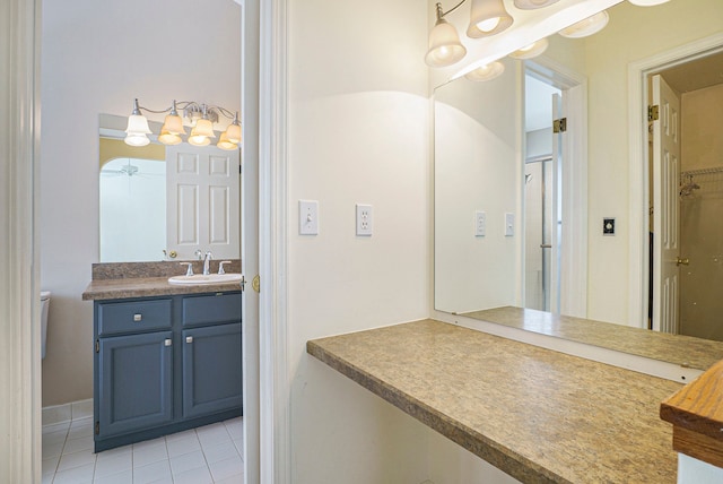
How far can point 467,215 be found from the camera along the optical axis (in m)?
1.42

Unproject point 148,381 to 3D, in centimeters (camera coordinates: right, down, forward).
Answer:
(-121, 79, 200)

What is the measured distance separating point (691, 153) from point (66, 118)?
9.86ft

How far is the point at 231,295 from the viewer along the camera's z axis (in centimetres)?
223

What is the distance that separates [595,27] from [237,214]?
2.48 m

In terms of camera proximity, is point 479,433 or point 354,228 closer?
point 479,433

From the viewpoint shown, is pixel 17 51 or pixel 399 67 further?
pixel 399 67

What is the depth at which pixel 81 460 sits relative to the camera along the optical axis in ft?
6.11

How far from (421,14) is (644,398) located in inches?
59.0

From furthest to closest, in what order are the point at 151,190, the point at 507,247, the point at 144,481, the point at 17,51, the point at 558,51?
the point at 151,190 → the point at 144,481 → the point at 507,247 → the point at 558,51 → the point at 17,51

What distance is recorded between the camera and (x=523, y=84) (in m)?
1.21

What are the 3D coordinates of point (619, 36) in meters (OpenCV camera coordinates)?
(0.70, -0.55, 0.95)

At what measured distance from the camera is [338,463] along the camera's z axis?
1.25 meters

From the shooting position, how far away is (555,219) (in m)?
1.11

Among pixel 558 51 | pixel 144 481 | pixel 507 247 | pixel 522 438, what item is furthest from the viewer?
pixel 144 481

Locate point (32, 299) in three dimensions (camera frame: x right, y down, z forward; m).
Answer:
(-0.85, 0.15, 0.91)

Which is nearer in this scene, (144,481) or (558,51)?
(558,51)

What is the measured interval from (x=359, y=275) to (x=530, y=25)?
994 mm

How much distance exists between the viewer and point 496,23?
1.12m

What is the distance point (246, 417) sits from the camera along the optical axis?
124 cm

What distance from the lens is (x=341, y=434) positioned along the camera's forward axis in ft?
4.12

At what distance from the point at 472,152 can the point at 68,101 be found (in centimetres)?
247

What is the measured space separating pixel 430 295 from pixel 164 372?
1619 millimetres
